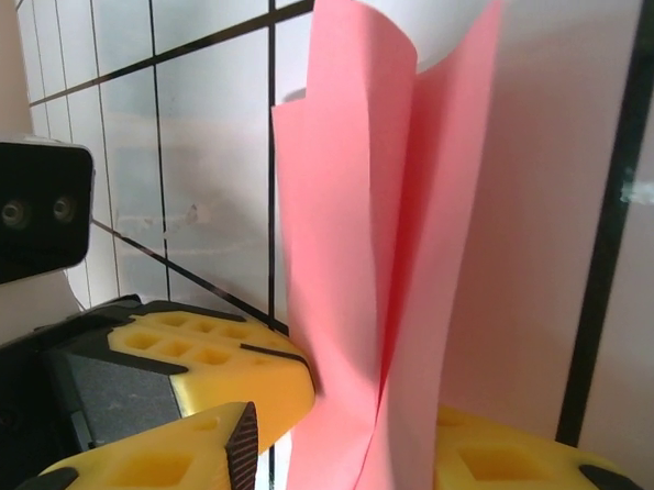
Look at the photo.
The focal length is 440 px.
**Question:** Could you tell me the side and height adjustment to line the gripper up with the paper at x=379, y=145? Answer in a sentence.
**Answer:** Lining the jaws up with the paper at x=379, y=145 requires a translation of 0.011 m right and 0.054 m up.

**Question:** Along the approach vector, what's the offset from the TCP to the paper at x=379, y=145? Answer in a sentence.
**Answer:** Along where the gripper points, the separation between its tips and the paper at x=379, y=145 is 0.023 m.

